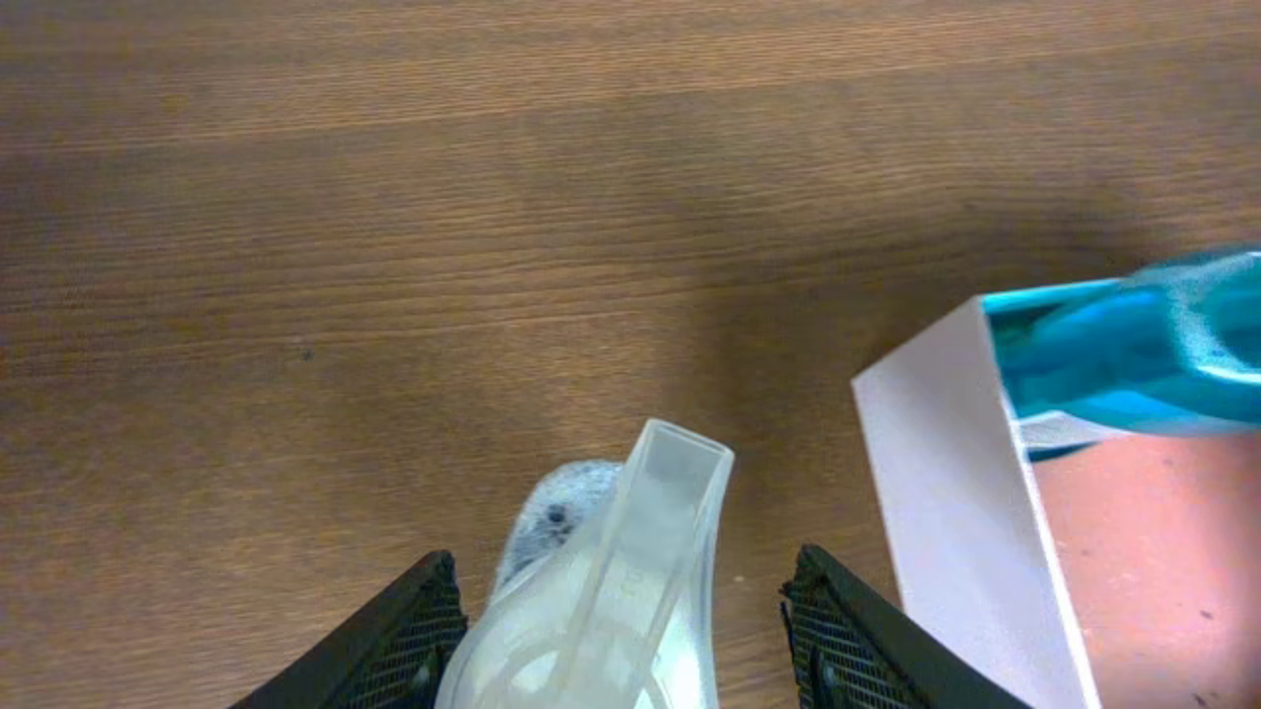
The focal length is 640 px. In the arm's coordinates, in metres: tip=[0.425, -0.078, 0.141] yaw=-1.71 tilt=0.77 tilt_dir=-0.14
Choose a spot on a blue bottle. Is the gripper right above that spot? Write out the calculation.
Blue bottle: at (1135, 363)
Going straight down, the gripper lands at: (625, 571)
Error right in the picture: about 0.104 m
Error up in the picture: about 0.043 m
Picture right, in the arm's axes = (cos(yaw), sin(yaw)) = (cos(-1.71), sin(-1.71)) = (-0.139, -0.990)
Picture up, in the arm's axes = (-sin(yaw), cos(yaw)) = (0.990, -0.139)
Move = error right * picture right + error up * picture up = 0.104 * (-0.139, -0.990) + 0.043 * (0.990, -0.139) = (0.028, -0.109) m
New position = tip + move = (0.425, -0.078) + (0.028, -0.109) = (0.453, -0.187) m
Distance to move = sqrt(0.028^2 + (-0.109)^2) = 0.113 m
Lined up (within 0.02 m)? 0.113 >= 0.02, so no
